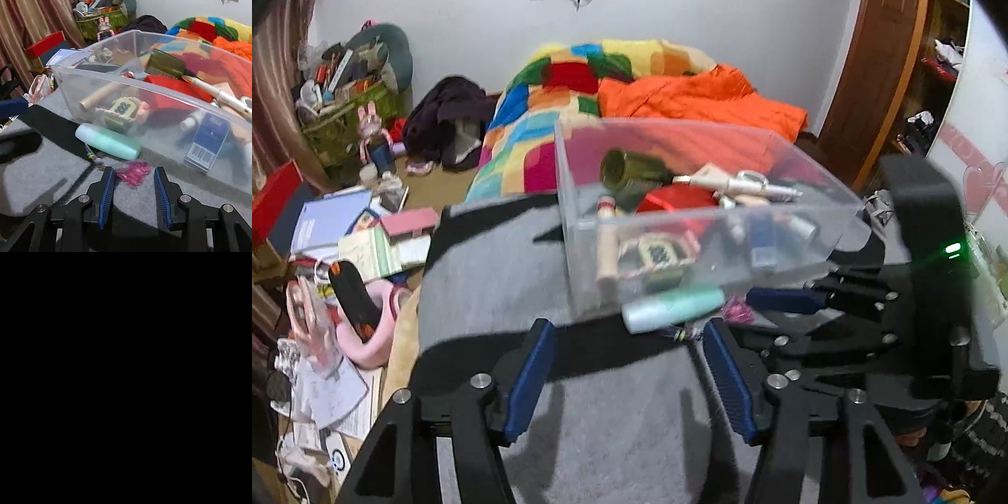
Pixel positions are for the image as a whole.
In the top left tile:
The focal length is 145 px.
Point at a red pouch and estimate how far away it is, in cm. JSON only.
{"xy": [174, 84], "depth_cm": 16.2}
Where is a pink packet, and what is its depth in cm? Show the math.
Location: (135, 172)
Edge pixels: (131, 161), (134, 186)
Size in pixels = sqrt((134 - 131)^2 + (186 - 161)^2) = 25 px
Actual size ≈ 2.3 cm
Depth = focal length * actual size / size in pixels = 145 * 2.3 / 25 = 13.3 cm
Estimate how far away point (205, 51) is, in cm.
16.3
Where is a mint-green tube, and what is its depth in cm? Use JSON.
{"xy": [107, 142], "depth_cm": 13.4}
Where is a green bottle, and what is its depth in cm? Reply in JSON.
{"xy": [166, 65], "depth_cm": 17.8}
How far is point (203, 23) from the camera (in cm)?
50.5
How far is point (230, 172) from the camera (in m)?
0.097
